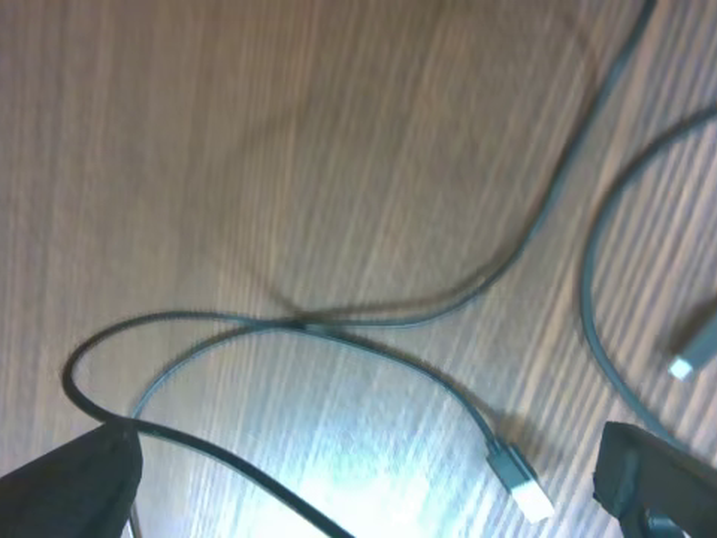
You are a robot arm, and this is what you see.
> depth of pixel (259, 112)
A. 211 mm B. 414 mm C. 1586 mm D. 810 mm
A.
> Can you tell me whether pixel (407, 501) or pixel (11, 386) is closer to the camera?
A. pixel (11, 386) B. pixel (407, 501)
B.
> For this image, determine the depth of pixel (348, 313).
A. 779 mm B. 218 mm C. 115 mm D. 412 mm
B.
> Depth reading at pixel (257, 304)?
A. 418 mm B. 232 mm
B.
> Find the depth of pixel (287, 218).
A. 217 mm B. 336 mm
A.
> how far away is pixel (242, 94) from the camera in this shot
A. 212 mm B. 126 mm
A.
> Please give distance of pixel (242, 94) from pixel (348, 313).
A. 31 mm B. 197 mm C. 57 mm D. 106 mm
D.
